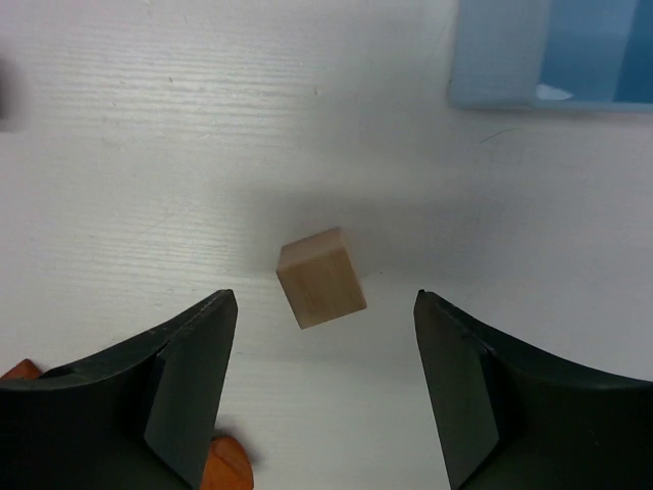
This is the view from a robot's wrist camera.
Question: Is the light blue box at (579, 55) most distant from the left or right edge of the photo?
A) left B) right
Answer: A) left

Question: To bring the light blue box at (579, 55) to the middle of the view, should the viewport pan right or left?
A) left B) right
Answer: B) right

